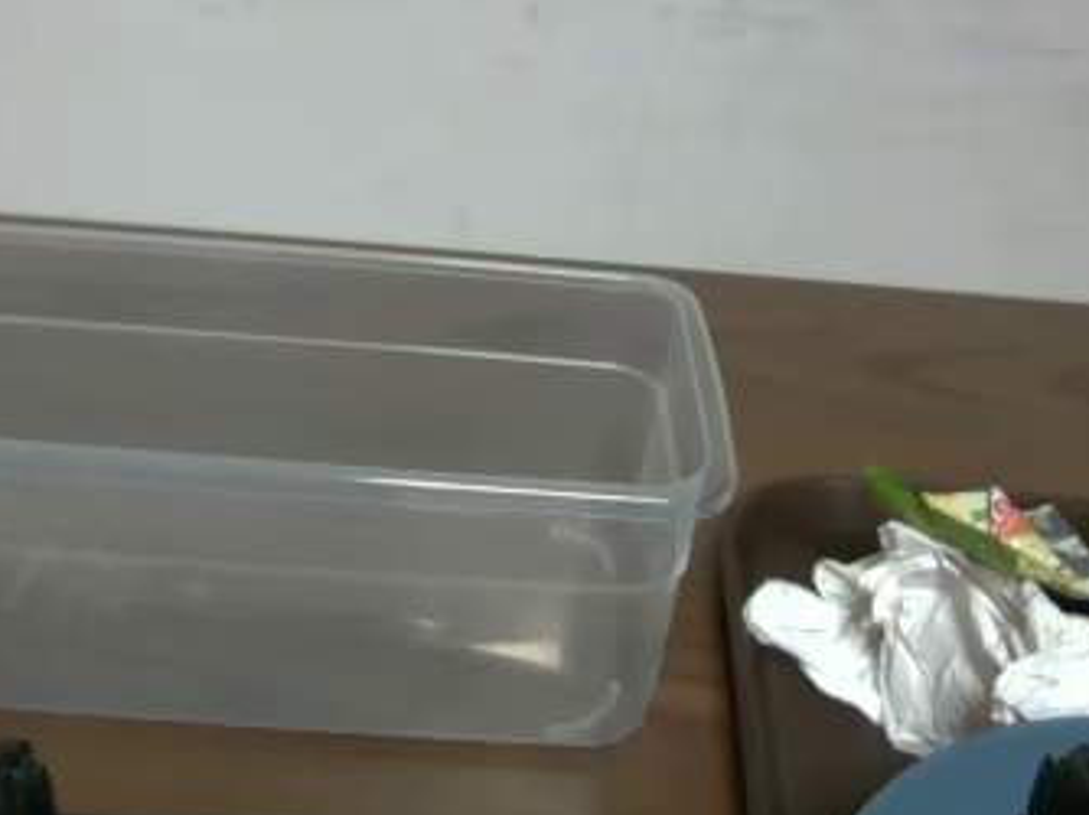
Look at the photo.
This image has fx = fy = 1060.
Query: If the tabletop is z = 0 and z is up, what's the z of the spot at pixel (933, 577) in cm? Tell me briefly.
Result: It's 3.5 centimetres up.
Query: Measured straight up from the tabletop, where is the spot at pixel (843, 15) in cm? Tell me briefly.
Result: Its height is 14.6 centimetres.
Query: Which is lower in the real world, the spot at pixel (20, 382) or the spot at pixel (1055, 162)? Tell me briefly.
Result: The spot at pixel (20, 382) is lower.
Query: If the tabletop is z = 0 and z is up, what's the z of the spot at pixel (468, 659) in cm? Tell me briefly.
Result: It's 3.6 centimetres up.
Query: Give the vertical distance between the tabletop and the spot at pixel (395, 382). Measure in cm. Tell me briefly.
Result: Its height is 5.3 centimetres.
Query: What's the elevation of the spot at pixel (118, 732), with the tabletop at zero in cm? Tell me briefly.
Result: Its height is 0.0 centimetres.
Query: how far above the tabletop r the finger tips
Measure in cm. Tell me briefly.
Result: The drop is 16.3 centimetres.
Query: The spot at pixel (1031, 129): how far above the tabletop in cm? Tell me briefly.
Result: Its height is 9.7 centimetres.
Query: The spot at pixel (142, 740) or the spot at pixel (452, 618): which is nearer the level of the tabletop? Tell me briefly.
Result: It's the spot at pixel (142, 740).
